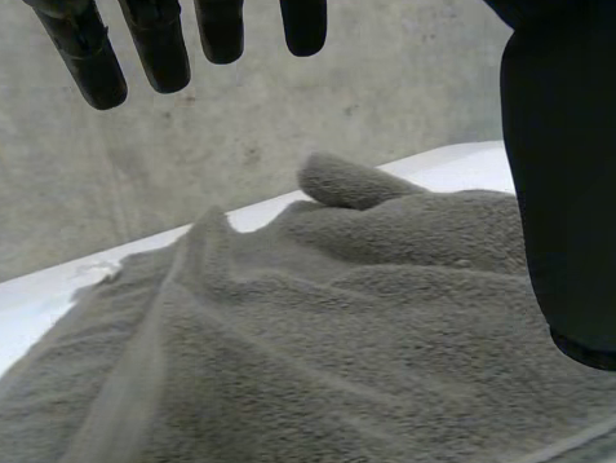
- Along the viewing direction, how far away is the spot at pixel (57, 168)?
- Roughly 0.624 m from the viewpoint.
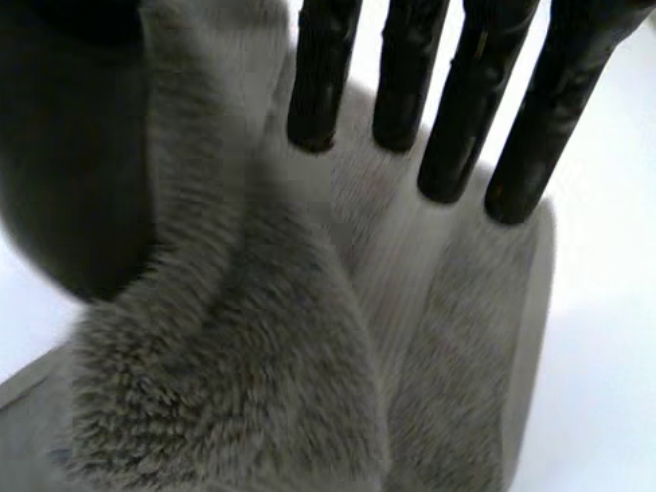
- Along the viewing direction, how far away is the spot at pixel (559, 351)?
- Roughly 0.290 m from the viewpoint.
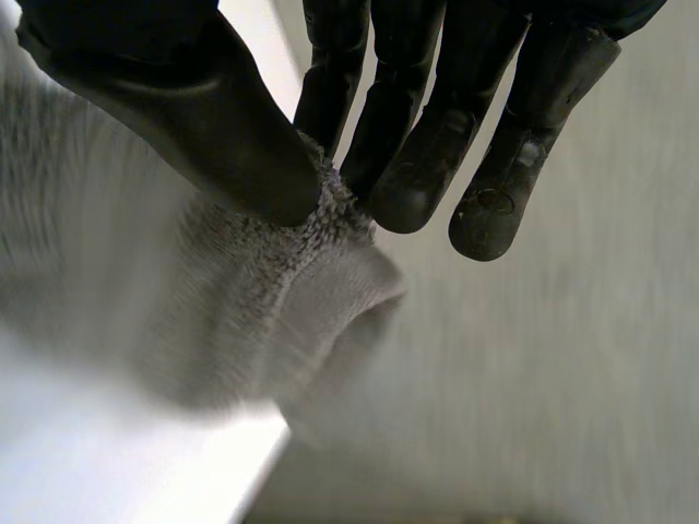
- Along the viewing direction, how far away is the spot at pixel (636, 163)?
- Roughly 0.518 m from the viewpoint.
